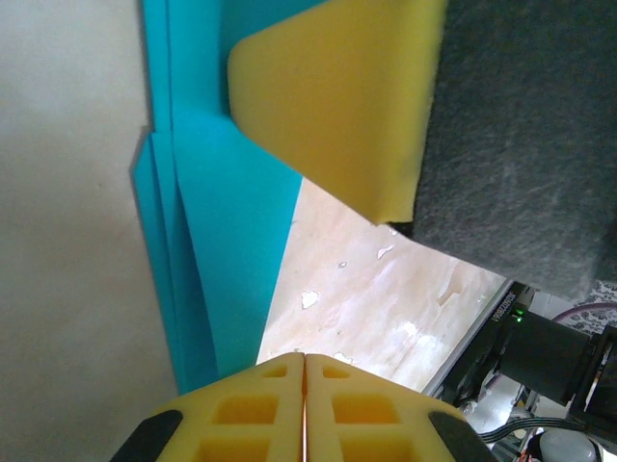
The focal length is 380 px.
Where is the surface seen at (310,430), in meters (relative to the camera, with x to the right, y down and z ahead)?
(0.001, 0.031, 0.059)

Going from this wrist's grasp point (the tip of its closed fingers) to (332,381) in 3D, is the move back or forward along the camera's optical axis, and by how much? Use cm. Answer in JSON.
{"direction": "back", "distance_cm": 1.9}

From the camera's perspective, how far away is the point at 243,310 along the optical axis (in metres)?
0.09

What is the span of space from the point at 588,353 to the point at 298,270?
11.89 inches

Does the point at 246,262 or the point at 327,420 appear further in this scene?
the point at 246,262

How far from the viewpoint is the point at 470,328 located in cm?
29.4

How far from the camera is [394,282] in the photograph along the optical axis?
6.12 inches

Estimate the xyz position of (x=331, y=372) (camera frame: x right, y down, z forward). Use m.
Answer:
(0.006, 0.030, 0.081)

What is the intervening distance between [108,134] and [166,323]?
39 millimetres

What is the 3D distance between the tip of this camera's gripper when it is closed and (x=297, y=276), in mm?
26

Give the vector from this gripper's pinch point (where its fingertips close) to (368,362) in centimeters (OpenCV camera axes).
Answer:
(2.8, 2.1, 6.9)

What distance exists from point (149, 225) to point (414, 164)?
46 millimetres

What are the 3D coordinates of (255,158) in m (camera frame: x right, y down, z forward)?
(-0.010, -0.016, 0.080)

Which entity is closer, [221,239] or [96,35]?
[96,35]

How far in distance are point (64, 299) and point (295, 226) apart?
54 millimetres

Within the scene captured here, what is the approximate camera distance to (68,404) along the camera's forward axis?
0.226 ft

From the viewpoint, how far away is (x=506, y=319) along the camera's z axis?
0.32 metres

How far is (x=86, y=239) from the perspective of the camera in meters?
0.06

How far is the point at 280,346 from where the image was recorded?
0.11 metres

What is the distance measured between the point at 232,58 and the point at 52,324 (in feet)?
0.18

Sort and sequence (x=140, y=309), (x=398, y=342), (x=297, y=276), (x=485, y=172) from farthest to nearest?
(x=398, y=342) > (x=297, y=276) > (x=140, y=309) > (x=485, y=172)

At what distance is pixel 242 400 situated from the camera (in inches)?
2.84

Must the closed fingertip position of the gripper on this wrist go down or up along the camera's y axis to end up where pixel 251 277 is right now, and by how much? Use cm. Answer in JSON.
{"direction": "up", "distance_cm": 2.4}

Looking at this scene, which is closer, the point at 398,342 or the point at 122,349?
the point at 122,349

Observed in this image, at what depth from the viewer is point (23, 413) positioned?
0.06 metres

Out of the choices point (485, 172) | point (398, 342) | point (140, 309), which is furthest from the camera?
point (398, 342)

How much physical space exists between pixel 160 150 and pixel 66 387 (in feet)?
0.15
